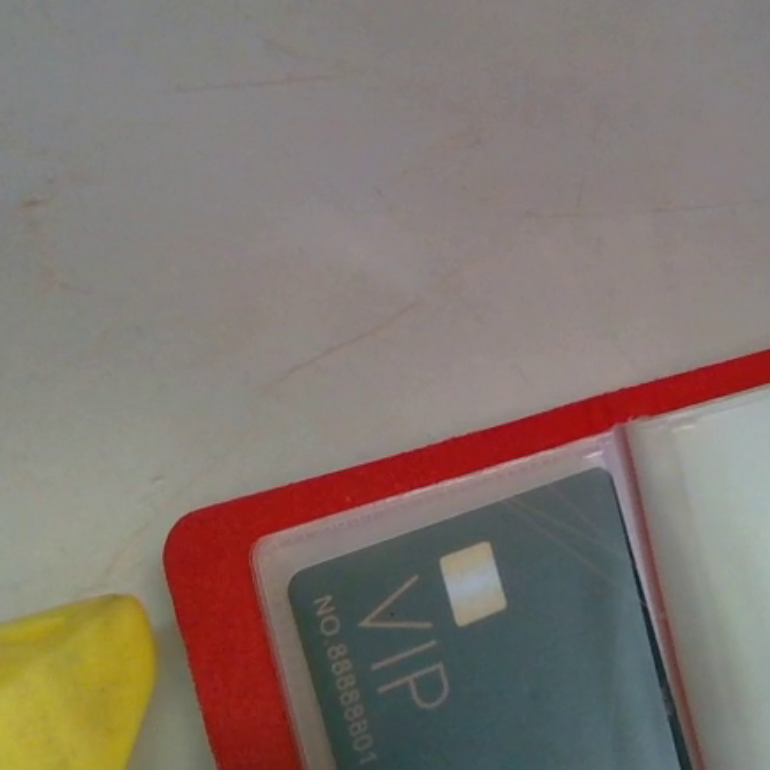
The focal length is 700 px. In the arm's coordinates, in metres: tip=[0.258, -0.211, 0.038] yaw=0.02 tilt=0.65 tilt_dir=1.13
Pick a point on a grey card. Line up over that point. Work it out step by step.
Grey card: at (486, 657)
Going straight down, the gripper lands at: (465, 606)
Offset right in the picture ≈ 0.003 m
Offset up in the picture ≈ -0.008 m
Picture right, in the arm's axes = (cos(yaw), sin(yaw)) = (cos(0.02), sin(0.02)) = (1.000, 0.020)
Picture up, in the arm's axes = (-sin(yaw), cos(yaw)) = (-0.020, 1.000)
Move = offset right · picture right + offset up · picture up = 0.003 · (1.000, 0.020) + (-0.008) · (-0.020, 1.000) = (0.003, -0.008) m
Goal = tip + move = (0.258, -0.211) + (0.003, -0.008) = (0.261, -0.219) m
Distance to move = √(0.003² + (-0.008)²) = 0.009 m
Lined up already (within 0.02 m)? 0.009 < 0.02, so yes
